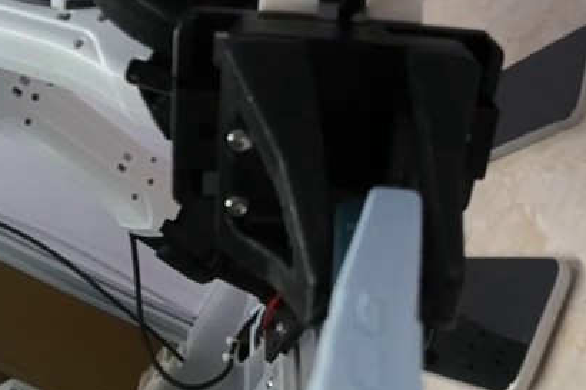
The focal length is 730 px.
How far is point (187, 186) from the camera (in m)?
0.227
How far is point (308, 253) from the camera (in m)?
0.154
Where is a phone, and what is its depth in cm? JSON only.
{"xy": [510, 302], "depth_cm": 35.2}
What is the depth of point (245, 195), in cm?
20.5
